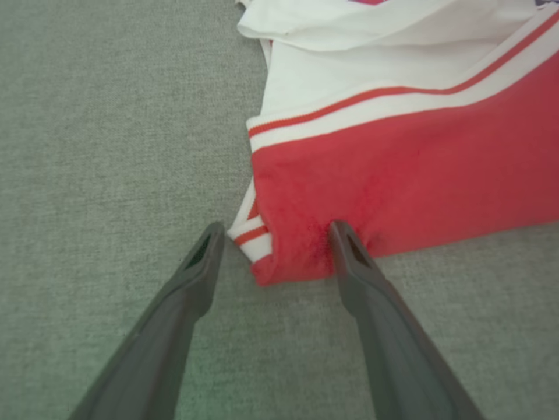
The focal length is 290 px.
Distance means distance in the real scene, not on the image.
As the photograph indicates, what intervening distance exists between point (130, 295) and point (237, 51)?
12.2 cm

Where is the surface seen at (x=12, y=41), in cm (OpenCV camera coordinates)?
(-14.7, -9.3, 14.7)

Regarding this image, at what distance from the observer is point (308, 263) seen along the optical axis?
10.0cm

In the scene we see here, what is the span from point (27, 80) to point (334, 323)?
181 mm

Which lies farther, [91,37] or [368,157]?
[91,37]

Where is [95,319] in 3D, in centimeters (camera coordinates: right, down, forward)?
(-6.3, 3.7, 9.2)

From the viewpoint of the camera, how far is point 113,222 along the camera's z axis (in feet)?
0.344

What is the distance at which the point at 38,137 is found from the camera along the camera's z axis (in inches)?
4.68

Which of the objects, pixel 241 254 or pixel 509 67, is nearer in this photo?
pixel 241 254

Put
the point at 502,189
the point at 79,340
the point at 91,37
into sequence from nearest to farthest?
the point at 79,340 → the point at 502,189 → the point at 91,37

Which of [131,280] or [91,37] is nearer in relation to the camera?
[131,280]

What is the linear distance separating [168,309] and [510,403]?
0.381ft

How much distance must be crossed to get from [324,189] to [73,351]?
105 millimetres

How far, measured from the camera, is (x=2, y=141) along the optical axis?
0.118 m

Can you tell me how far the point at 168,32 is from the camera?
14.7cm

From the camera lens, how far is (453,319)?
0.320ft

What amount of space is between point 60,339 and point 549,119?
208 mm

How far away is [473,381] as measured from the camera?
0.299 feet

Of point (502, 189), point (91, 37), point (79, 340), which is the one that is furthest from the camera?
point (91, 37)

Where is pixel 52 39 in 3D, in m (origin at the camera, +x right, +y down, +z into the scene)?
(-0.122, -0.092, 0.146)

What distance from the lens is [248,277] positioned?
0.328ft

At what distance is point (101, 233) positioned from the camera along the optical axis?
0.103 m

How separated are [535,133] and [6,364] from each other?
21.7cm
